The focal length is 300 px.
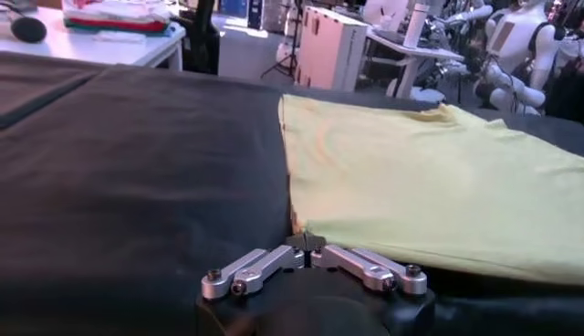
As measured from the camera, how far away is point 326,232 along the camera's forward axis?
31.9 centimetres

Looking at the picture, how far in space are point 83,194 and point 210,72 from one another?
6.024 feet

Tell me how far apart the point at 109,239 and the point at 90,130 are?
0.228 metres

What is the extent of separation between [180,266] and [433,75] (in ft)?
8.053

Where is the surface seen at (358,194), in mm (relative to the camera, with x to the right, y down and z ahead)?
(85, 33, 391)

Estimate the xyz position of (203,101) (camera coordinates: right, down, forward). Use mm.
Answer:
(-169, -126, 566)

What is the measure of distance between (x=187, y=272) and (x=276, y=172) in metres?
0.186

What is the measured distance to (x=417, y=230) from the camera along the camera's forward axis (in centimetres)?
34.5

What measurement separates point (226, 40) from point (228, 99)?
15.357 ft

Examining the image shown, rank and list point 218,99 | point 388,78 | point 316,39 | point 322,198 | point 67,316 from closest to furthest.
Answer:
point 67,316 → point 322,198 → point 218,99 → point 316,39 → point 388,78

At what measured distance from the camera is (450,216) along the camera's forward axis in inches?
14.78

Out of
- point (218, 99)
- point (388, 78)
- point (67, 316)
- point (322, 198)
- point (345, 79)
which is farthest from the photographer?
point (388, 78)

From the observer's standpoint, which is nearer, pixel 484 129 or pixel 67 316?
pixel 67 316

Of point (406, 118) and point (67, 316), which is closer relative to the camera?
point (67, 316)

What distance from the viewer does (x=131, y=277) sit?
24.5 centimetres

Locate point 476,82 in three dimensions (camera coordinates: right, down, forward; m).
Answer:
(1.324, -0.617, 2.135)

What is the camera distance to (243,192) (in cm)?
36.1

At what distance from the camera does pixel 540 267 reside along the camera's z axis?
12.33 inches

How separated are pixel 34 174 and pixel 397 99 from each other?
2.346 feet

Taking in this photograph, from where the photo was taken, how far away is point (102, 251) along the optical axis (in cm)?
26.0

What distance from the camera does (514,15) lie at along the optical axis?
184.7cm

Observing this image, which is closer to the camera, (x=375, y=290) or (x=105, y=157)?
(x=375, y=290)

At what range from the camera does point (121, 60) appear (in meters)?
0.711
